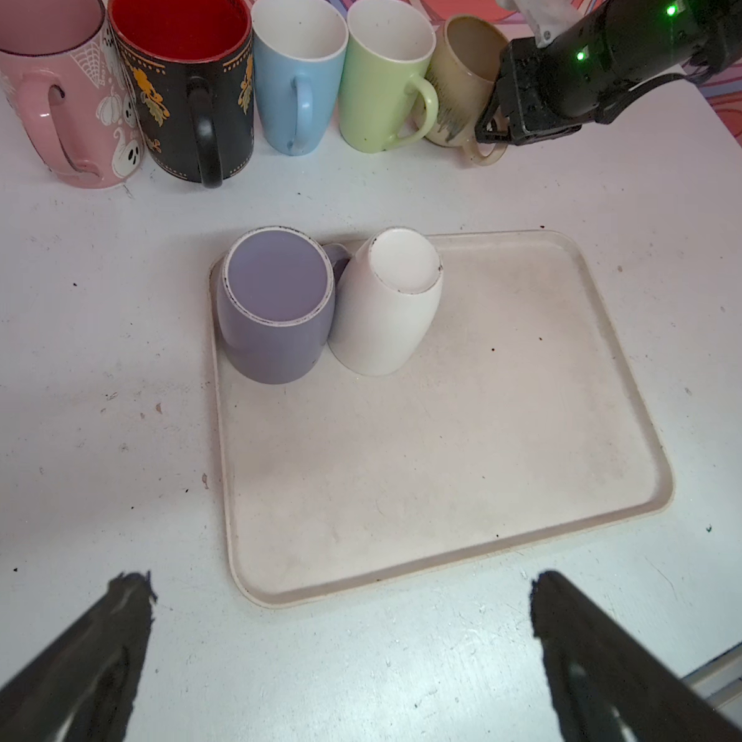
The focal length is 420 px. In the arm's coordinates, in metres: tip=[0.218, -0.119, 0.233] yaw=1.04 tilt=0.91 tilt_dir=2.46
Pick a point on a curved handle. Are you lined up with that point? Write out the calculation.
Curved handle: at (303, 89)
Spot straight below the gripper: (279, 579)
Offset right in the picture ≈ -0.005 m (as if seen from straight overhead; perspective puts the point's pixel right of the landing spot)
Offset up in the picture ≈ 0.334 m
Picture right, in the arm's axes = (cos(yaw), sin(yaw)) = (cos(1.04), sin(1.04)) = (0.506, 0.862)
Picture up, in the arm's axes = (-sin(yaw), cos(yaw)) = (-0.862, 0.506)
Move = offset right · picture right + offset up · picture up = -0.005 · (0.506, 0.862) + 0.334 · (-0.862, 0.506) = (-0.290, 0.165) m
Goal = tip + move = (0.218, -0.119) + (-0.290, 0.165) = (-0.072, 0.046) m
Distance to move = √((-0.290)² + 0.165²) = 0.334 m
Lined up (within 0.02 m)? 0.334 ≥ 0.02, so no
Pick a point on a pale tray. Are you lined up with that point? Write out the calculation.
Pale tray: at (494, 450)
Spot straight below the gripper: (279, 579)
Offset right in the picture ≈ 0.177 m
Offset up in the picture ≈ 0.090 m
Picture right, in the arm's axes = (cos(yaw), sin(yaw)) = (cos(1.04), sin(1.04)) = (0.506, 0.862)
Picture up, in the arm's axes = (-sin(yaw), cos(yaw)) = (-0.862, 0.506)
Move = offset right · picture right + offset up · picture up = 0.177 · (0.506, 0.862) + 0.090 · (-0.862, 0.506) = (0.012, 0.198) m
Goal = tip + move = (0.218, -0.119) + (0.012, 0.198) = (0.230, 0.079) m
Distance to move = √(0.012² + 0.198²) = 0.198 m
Lined up (within 0.02 m)? 0.198 ≥ 0.02, so no
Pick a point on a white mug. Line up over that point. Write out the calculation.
White mug: at (390, 283)
Spot straight below the gripper: (279, 579)
Offset right in the picture ≈ 0.057 m
Offset up in the picture ≈ 0.164 m
Picture right, in the arm's axes = (cos(yaw), sin(yaw)) = (cos(1.04), sin(1.04)) = (0.506, 0.862)
Picture up, in the arm's axes = (-sin(yaw), cos(yaw)) = (-0.862, 0.506)
Move = offset right · picture right + offset up · picture up = 0.057 · (0.506, 0.862) + 0.164 · (-0.862, 0.506) = (-0.113, 0.132) m
Goal = tip + move = (0.218, -0.119) + (-0.113, 0.132) = (0.105, 0.013) m
Distance to move = √((-0.113)² + 0.132²) = 0.174 m
Already lined up (within 0.02 m)? 0.174 ≥ 0.02, so no
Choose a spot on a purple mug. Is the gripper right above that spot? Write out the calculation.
Purple mug: at (274, 281)
Spot straight below the gripper: (279, 579)
Offset right in the picture ≈ -0.017 m
Offset up in the picture ≈ 0.170 m
Picture right, in the arm's axes = (cos(yaw), sin(yaw)) = (cos(1.04), sin(1.04)) = (0.506, 0.862)
Picture up, in the arm's axes = (-sin(yaw), cos(yaw)) = (-0.862, 0.506)
Move = offset right · picture right + offset up · picture up = -0.017 · (0.506, 0.862) + 0.170 · (-0.862, 0.506) = (-0.155, 0.071) m
Goal = tip + move = (0.218, -0.119) + (-0.155, 0.071) = (0.063, -0.048) m
Distance to move = √((-0.155)² + 0.071²) = 0.170 m
Lined up (within 0.02 m)? 0.170 ≥ 0.02, so no
